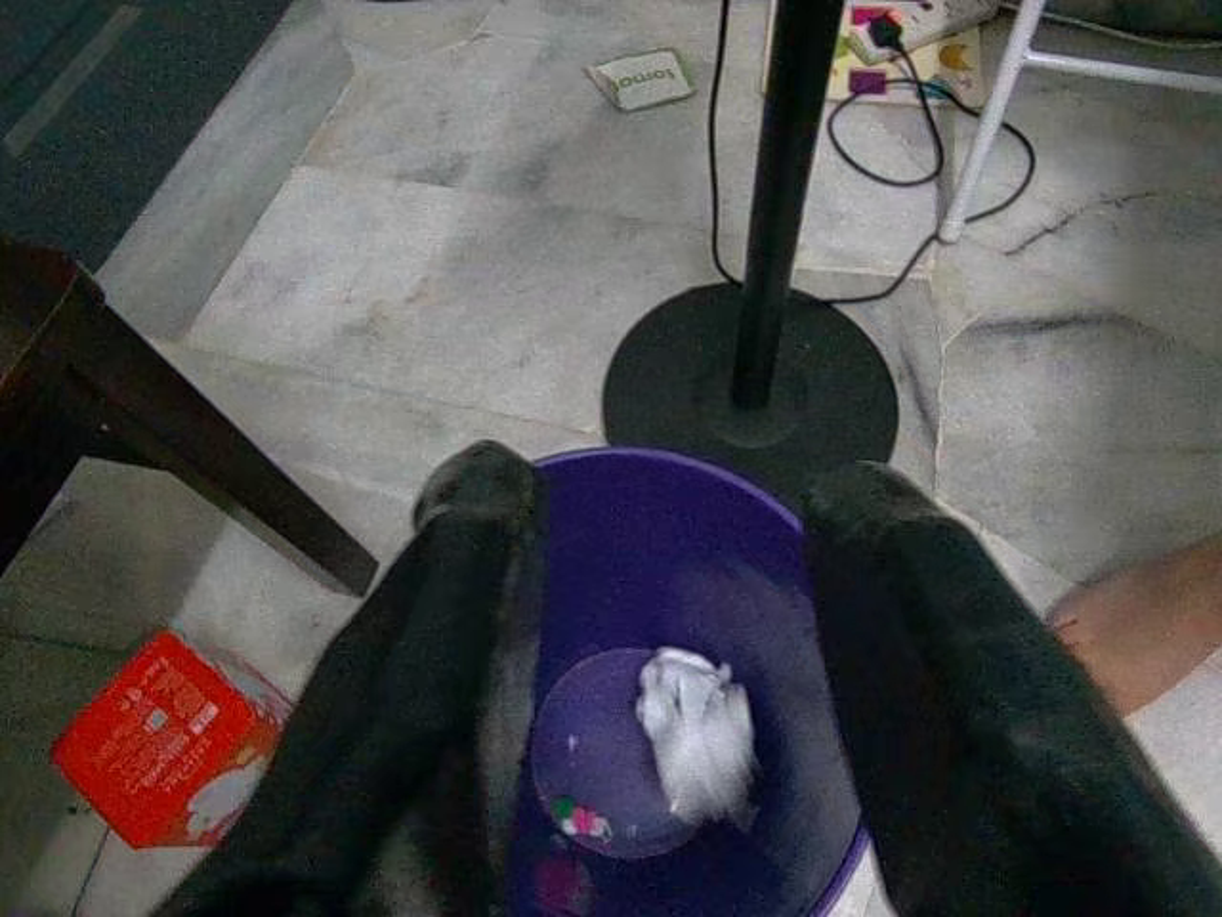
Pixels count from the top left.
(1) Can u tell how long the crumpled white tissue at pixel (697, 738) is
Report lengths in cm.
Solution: 12.4 cm
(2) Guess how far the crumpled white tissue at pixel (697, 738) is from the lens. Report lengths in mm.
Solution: 607 mm
